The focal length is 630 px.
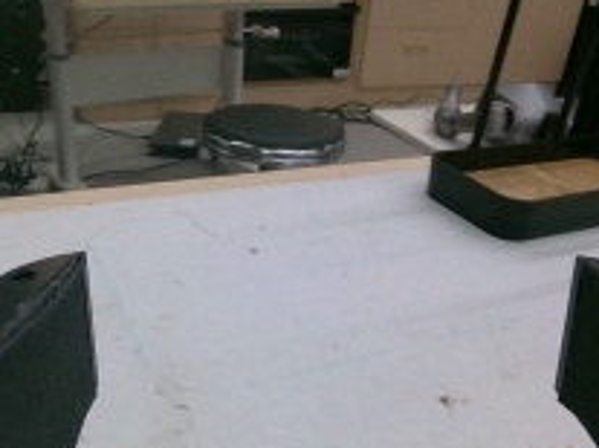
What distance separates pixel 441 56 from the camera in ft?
10.504

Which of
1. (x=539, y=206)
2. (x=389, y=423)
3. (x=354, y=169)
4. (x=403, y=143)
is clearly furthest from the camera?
(x=403, y=143)

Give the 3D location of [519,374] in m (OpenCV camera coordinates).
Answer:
(0.104, 0.072, 0.301)

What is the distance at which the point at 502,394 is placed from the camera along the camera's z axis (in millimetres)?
285

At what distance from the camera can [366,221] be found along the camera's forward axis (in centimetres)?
43.9

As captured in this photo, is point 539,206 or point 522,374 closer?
point 522,374

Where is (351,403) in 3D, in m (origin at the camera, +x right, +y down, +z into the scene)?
(0.022, 0.078, 0.271)

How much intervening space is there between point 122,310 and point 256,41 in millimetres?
2598

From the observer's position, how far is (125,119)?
261.2cm

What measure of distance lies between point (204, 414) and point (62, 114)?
1684mm

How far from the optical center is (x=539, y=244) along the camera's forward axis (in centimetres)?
43.2

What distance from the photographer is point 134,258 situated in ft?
1.193

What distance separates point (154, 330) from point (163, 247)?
0.283ft

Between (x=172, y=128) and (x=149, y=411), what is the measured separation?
2.259 m

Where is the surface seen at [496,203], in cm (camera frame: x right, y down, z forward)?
(13.0, -1.3, 42.8)

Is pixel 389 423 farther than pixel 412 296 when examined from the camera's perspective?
No

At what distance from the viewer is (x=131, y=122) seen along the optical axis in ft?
8.546

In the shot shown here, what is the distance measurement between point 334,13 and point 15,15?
4.419 feet

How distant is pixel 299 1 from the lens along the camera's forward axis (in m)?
1.636

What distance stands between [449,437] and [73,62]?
1.747 metres

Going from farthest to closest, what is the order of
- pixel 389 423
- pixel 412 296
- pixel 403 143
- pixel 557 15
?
1. pixel 557 15
2. pixel 403 143
3. pixel 412 296
4. pixel 389 423

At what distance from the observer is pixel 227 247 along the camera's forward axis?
1.267 ft

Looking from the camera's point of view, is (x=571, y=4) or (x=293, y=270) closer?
(x=293, y=270)
